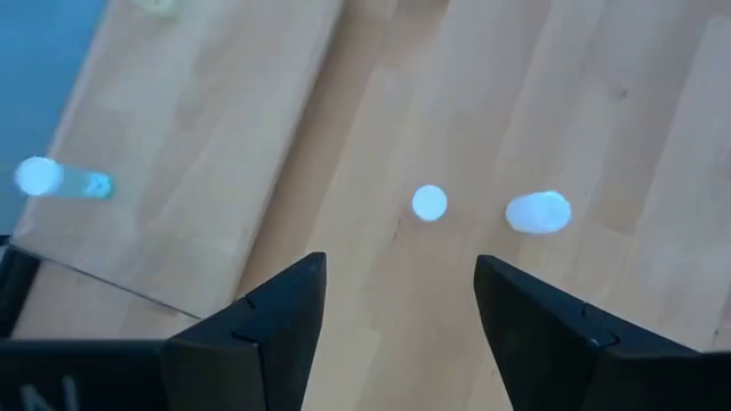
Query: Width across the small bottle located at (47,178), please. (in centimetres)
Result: Close to 2.3 centimetres.
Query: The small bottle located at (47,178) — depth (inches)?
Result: I'd estimate 10.0 inches.
